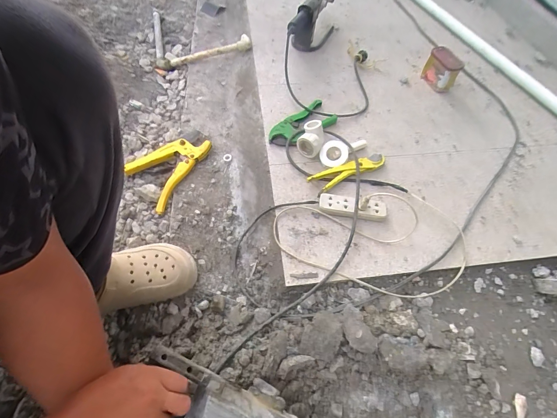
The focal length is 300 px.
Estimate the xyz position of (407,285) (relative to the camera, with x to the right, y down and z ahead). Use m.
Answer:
(0.259, 0.153, 0.605)

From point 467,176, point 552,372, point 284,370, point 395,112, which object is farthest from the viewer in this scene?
point 395,112

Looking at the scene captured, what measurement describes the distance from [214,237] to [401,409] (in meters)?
0.480

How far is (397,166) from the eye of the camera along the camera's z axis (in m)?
0.735

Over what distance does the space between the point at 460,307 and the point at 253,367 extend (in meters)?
0.419

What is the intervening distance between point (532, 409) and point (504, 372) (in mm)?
65

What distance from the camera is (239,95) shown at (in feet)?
2.922

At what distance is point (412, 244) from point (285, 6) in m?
0.986

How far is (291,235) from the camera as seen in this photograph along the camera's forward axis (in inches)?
25.17

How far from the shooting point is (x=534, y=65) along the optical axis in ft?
2.919

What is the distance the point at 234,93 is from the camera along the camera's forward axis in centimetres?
89.6

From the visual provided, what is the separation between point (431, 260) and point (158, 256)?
1.799 ft

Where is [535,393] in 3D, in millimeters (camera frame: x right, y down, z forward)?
(456, 327, 534)

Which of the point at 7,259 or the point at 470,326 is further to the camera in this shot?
the point at 470,326

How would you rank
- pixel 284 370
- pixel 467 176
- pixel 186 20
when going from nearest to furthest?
pixel 284 370
pixel 467 176
pixel 186 20

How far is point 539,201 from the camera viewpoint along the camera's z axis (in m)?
0.690

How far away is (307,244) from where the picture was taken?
0.630 metres

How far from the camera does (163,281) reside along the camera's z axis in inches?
21.81

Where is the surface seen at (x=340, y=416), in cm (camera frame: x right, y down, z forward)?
(10.4, 34.9, 50.8)

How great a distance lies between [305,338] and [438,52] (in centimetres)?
79.3

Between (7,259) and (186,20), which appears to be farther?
(186,20)

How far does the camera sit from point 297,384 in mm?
499

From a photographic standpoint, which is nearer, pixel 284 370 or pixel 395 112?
pixel 284 370
